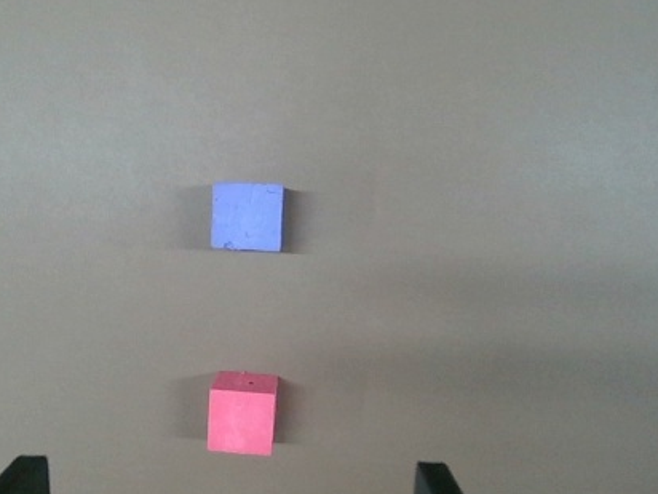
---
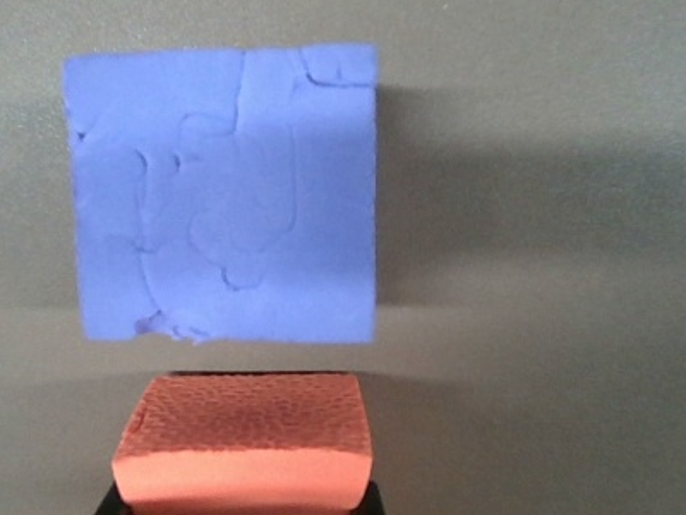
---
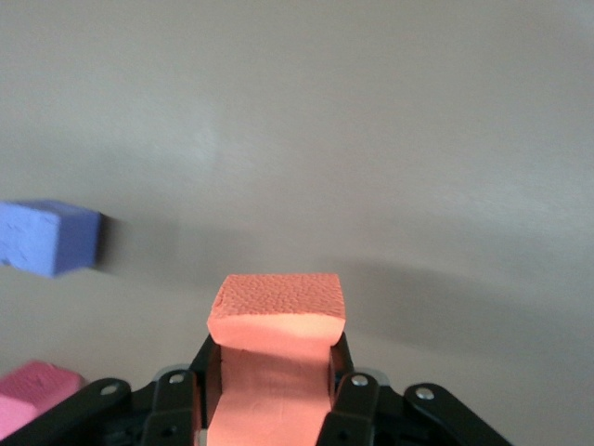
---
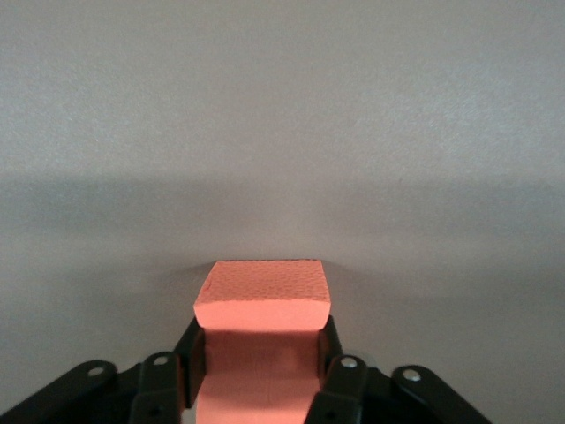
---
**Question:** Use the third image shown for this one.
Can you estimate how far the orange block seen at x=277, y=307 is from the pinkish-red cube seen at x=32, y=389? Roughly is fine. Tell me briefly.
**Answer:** Looks like 365 millimeters.

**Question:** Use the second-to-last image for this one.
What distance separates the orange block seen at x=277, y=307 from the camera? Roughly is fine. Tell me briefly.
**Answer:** It's about 150 millimeters away.

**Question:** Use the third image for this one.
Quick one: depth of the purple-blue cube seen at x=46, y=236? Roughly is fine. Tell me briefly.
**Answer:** That's 324 millimeters.

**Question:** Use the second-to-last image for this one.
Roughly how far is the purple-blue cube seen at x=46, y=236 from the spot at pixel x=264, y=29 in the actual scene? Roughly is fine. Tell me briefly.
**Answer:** I'd say 278 millimeters.

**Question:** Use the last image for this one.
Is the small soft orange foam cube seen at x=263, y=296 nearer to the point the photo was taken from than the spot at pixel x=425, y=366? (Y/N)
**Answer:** Y

